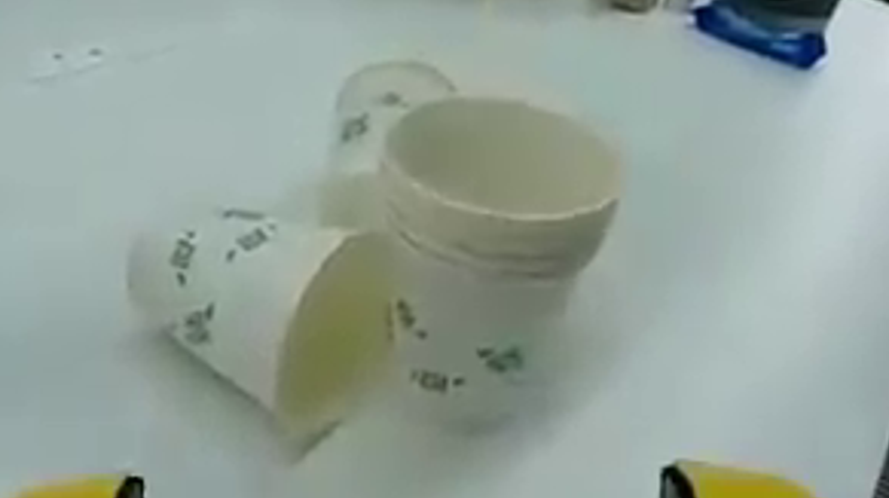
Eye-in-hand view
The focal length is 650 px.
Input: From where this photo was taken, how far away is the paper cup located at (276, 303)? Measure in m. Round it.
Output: It's roughly 0.19 metres from the lens.
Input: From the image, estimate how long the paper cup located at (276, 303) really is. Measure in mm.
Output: around 86 millimetres
